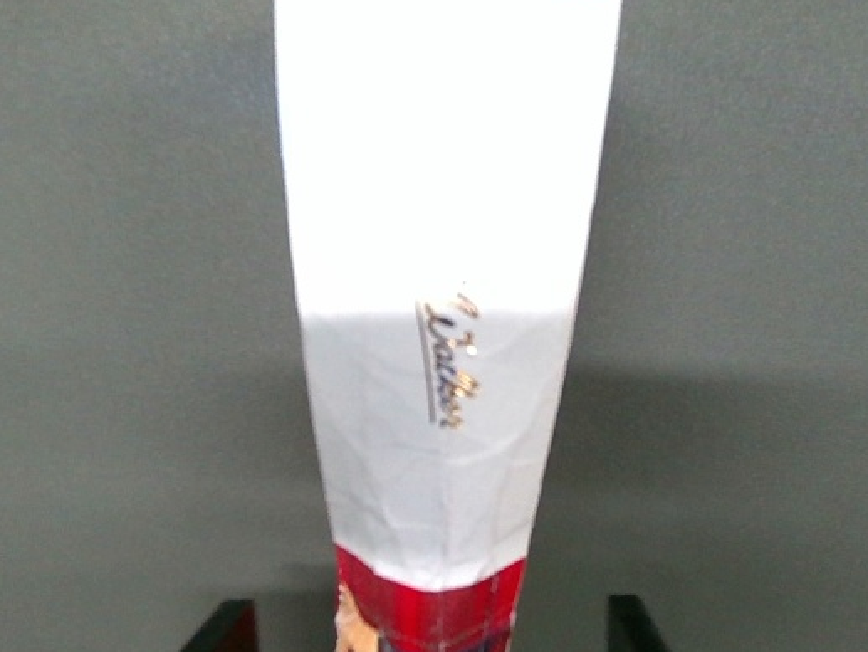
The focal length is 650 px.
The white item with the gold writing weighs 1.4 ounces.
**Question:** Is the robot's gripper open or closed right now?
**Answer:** Open

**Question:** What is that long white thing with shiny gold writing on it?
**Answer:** A piece of packaging

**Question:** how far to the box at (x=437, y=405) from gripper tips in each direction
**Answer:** right by 0.7 centimetres, up by 6.4 centimetres, back by 7.1 centimetres

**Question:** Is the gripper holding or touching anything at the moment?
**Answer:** Nothing that I can see

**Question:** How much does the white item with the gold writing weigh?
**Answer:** 1.4 ounces

